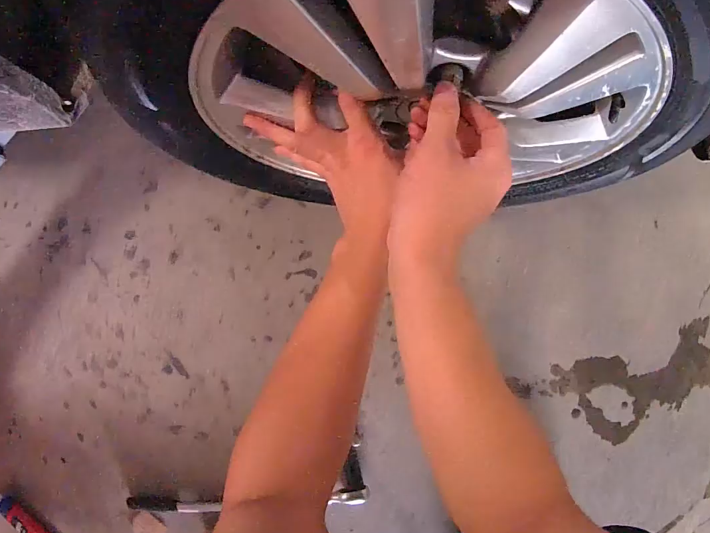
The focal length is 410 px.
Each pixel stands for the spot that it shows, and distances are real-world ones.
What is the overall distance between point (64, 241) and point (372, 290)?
2.149 ft

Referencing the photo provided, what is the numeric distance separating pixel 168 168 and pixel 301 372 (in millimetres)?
546

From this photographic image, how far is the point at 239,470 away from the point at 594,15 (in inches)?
16.09

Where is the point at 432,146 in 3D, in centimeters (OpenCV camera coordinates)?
(5.2, -8.1, 26.5)

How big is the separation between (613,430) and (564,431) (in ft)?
0.442

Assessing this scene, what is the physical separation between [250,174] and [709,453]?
3.938ft

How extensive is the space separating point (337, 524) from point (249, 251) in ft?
1.644

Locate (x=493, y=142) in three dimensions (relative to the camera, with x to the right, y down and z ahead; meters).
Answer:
(0.104, -0.093, 0.287)

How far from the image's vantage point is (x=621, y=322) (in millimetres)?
717

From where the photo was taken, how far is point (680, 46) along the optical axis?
232 mm

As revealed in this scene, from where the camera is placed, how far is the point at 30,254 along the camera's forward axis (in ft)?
2.094

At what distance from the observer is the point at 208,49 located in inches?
9.88

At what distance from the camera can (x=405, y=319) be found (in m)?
0.287

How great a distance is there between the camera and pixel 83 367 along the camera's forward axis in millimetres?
625

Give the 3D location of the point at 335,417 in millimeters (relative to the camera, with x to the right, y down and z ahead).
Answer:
(-17, 120, 310)

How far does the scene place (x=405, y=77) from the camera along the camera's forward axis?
0.259 m

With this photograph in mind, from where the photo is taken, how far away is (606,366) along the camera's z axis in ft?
2.297

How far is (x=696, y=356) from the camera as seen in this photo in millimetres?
721
